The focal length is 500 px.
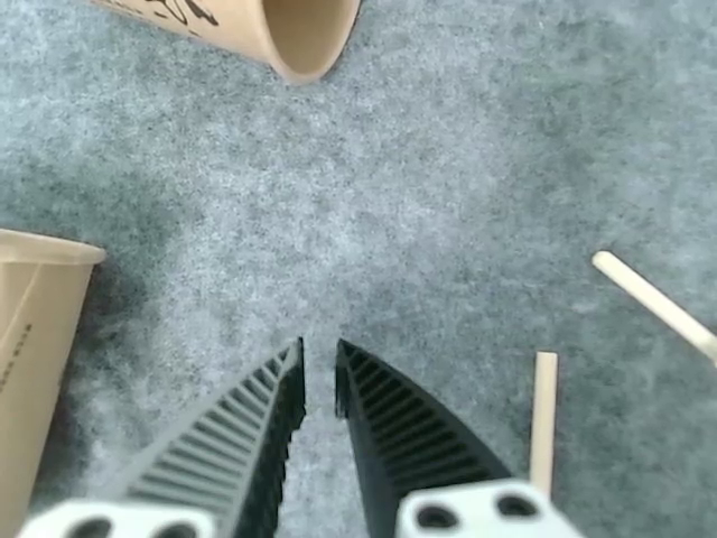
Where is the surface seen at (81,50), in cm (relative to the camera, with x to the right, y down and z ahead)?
(-9.3, -7.4, 17.1)

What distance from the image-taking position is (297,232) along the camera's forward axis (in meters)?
0.158

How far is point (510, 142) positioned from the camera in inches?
6.12

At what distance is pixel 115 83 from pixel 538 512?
0.172 metres

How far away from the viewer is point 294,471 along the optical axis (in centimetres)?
15.0

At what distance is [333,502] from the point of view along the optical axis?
0.148 m

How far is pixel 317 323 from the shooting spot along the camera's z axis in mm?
154

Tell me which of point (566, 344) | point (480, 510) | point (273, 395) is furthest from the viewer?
point (566, 344)

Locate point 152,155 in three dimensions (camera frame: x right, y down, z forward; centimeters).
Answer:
(-6.6, -3.7, 16.4)

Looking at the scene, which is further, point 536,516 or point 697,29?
point 697,29

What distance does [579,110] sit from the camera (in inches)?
6.10

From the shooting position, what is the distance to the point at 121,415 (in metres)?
0.155

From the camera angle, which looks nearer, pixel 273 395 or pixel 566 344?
pixel 273 395

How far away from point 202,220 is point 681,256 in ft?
0.474

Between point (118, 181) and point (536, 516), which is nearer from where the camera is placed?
point (536, 516)

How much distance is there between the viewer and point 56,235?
164 mm

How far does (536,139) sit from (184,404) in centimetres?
13.4

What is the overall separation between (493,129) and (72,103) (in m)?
0.138

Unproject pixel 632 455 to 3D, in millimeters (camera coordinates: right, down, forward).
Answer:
(77, 52, 143)

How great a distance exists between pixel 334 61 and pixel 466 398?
0.362ft

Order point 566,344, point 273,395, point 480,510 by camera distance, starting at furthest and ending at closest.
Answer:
point 566,344, point 273,395, point 480,510

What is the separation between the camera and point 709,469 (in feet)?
0.462
